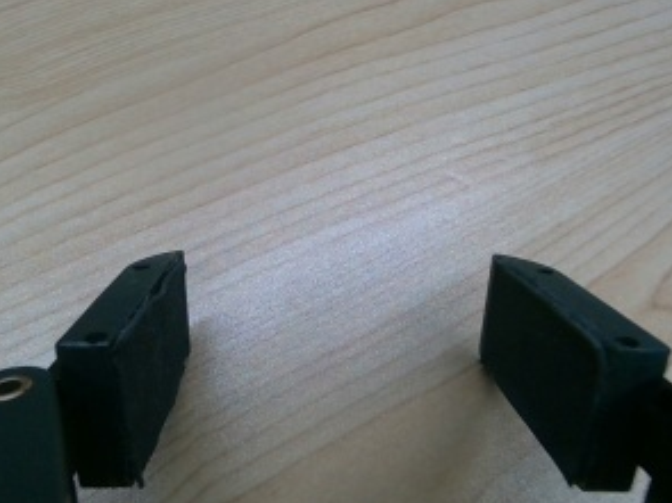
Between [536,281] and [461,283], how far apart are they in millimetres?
36

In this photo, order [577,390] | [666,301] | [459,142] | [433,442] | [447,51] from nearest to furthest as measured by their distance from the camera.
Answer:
[577,390]
[433,442]
[666,301]
[459,142]
[447,51]

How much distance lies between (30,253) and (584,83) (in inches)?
6.56

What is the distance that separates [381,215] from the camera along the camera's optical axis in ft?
0.418

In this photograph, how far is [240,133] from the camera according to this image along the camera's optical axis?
137 mm

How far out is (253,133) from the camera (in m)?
0.138

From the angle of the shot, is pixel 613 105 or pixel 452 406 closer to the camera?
pixel 452 406

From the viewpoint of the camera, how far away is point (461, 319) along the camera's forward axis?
11.4 centimetres

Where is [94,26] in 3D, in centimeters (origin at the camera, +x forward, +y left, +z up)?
(15.6, 8.0, 7.4)

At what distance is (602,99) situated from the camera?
0.521 feet

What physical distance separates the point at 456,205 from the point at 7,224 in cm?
11.3

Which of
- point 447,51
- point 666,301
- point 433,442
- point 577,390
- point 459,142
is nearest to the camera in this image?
point 577,390

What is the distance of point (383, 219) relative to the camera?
0.415 feet

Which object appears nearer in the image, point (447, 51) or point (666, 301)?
point (666, 301)

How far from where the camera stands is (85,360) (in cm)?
6.0

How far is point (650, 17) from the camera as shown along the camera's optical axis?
185 millimetres

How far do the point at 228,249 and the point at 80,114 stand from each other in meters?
0.063

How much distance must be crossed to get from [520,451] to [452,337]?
26 mm

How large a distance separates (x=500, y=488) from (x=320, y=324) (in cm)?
4.7

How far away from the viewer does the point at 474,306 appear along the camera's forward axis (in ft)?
0.382

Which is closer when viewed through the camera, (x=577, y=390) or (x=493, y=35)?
(x=577, y=390)

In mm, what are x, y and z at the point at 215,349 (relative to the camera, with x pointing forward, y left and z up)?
(104, 26, -21)

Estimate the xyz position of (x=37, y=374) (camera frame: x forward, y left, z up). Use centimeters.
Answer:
(6.1, 3.9, -1.6)
